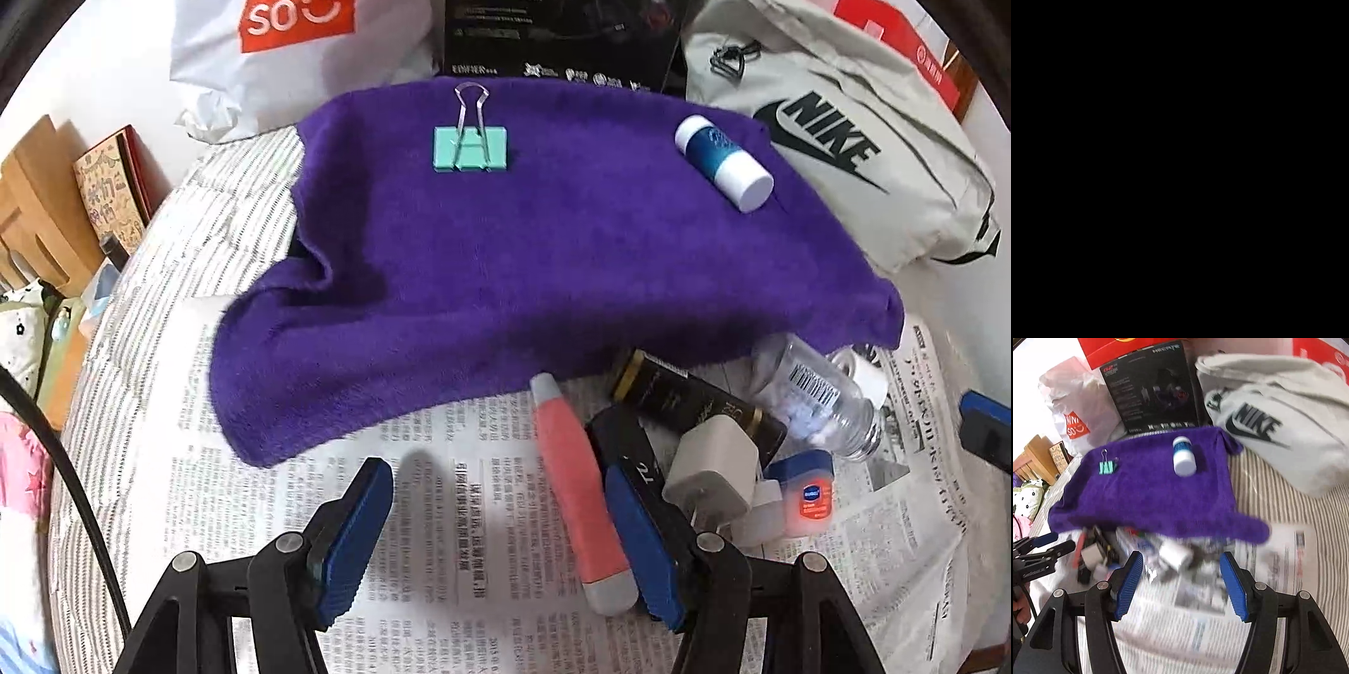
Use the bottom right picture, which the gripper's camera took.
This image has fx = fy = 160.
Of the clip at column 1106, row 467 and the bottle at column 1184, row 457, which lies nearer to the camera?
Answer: the bottle
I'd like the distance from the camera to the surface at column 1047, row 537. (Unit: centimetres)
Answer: approx. 20.7 cm
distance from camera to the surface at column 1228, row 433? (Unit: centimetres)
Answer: approx. 28.0 cm
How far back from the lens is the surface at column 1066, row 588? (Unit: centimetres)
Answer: approx. 18.8 cm
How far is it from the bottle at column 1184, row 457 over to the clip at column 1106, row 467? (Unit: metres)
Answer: approx. 0.186 m
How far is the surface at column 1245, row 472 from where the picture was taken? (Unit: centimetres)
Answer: approx. 25.2 cm
